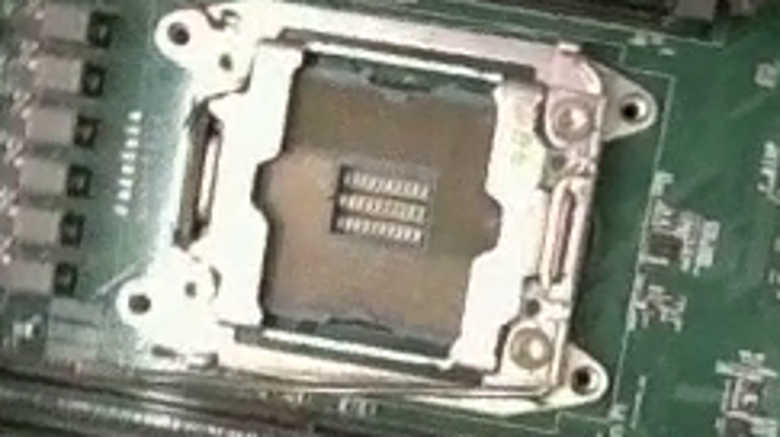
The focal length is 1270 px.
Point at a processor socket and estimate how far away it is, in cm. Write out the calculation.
Pixel: (390, 175)
Edge pixels: (179, 176), (585, 236)
Apparent size = sqrt((585 - 179)**2 + (236 - 176)**2) = 410 px
Physical size ~ 8.5 cm
Distance = focal length * physical size / apparent size = 1270 * 8.5 / 410 = 26.3 cm
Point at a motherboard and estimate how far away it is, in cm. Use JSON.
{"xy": [284, 310], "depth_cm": 26.5}
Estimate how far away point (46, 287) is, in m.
0.264
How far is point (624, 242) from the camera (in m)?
0.264
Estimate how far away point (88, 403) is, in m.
0.270
